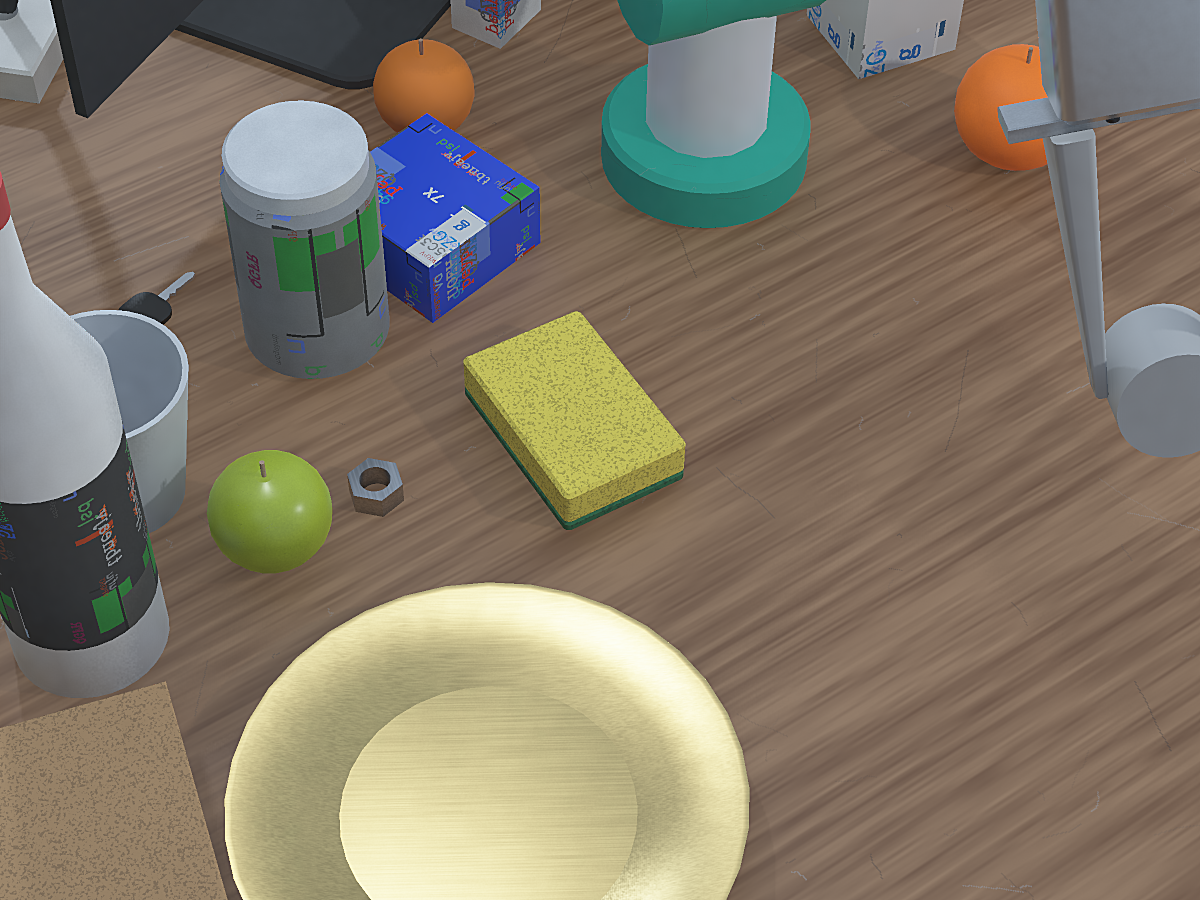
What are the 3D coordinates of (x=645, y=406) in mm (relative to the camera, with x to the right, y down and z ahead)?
(24, -23, 1143)

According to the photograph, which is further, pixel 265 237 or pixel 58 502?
pixel 265 237

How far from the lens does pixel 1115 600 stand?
110.2 cm

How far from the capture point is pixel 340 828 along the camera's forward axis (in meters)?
1.009

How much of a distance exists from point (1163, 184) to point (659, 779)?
51.3 cm

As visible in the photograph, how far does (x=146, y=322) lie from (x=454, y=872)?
1.036ft

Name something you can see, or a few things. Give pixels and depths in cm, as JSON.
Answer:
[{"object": "box", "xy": [449, 216], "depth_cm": 120.8}, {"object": "nut", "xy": [375, 476], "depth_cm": 114.0}]

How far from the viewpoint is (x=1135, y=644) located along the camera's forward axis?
3.561 feet

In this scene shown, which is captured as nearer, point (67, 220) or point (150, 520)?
point (150, 520)

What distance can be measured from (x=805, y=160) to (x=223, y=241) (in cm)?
33.9

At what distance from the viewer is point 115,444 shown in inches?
37.76

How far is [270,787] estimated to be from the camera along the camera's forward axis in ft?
3.316

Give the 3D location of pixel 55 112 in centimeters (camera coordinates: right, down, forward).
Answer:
(-32.8, -20.3, 132.6)

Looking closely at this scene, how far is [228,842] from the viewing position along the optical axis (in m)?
0.986

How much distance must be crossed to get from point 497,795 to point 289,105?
0.370 m

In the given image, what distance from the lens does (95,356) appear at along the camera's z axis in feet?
3.070

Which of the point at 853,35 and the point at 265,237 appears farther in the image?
the point at 853,35

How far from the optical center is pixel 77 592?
39.19 inches
